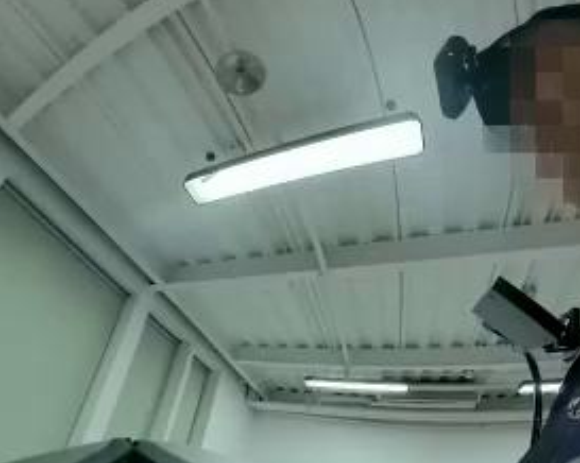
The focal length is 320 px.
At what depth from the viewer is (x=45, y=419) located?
5.012 feet

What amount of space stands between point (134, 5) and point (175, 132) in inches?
29.16

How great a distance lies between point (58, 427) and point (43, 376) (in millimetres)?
445

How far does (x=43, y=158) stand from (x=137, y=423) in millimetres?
2566

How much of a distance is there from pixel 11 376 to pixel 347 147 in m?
2.355

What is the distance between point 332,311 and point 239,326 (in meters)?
1.089

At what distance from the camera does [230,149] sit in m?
1.926

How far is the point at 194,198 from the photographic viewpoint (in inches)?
69.56

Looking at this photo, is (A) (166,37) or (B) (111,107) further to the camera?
(B) (111,107)

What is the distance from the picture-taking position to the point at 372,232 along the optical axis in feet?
7.818

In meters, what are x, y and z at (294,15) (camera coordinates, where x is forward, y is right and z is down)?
(1.404, 0.091, -0.946)

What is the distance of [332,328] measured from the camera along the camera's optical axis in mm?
3397

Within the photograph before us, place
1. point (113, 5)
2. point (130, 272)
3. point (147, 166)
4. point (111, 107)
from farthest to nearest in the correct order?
1. point (130, 272)
2. point (147, 166)
3. point (111, 107)
4. point (113, 5)

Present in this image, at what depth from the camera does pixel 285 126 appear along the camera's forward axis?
1.817m

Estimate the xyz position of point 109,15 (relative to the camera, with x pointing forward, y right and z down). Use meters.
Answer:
(1.294, -0.749, -1.113)

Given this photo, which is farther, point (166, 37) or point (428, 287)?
point (428, 287)

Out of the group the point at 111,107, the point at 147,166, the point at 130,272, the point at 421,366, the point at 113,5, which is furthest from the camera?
the point at 421,366

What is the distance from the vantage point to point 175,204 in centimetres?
225.4

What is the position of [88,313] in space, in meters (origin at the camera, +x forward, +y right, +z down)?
(2.147, -1.567, 0.646)

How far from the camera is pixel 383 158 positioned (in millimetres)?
1565

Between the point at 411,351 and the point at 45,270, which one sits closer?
the point at 45,270

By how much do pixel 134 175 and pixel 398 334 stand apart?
2901 millimetres

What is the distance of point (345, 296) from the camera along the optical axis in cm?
294.9
